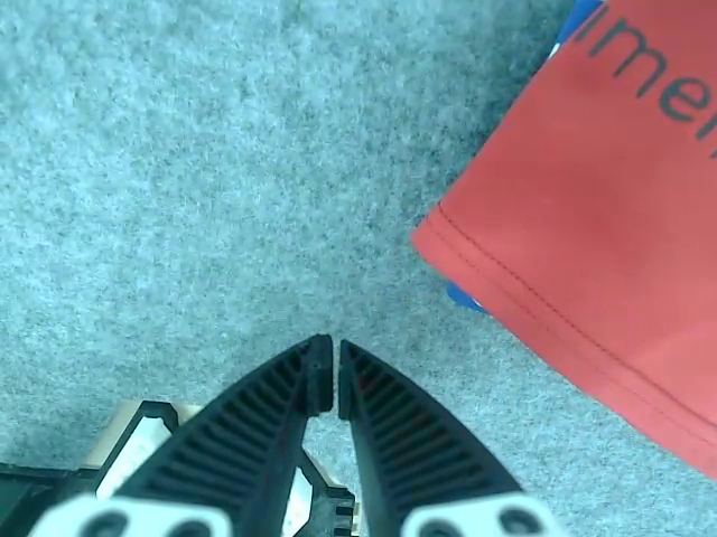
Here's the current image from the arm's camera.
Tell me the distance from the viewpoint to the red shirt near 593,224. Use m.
approx. 0.153 metres

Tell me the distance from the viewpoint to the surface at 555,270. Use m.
approx. 0.160 metres

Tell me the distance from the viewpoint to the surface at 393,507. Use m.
approx. 0.081 metres

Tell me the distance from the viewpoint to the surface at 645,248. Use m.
approx. 0.152 metres

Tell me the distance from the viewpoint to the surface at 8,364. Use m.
approx. 0.246 metres

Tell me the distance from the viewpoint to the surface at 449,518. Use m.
approx. 0.074 metres

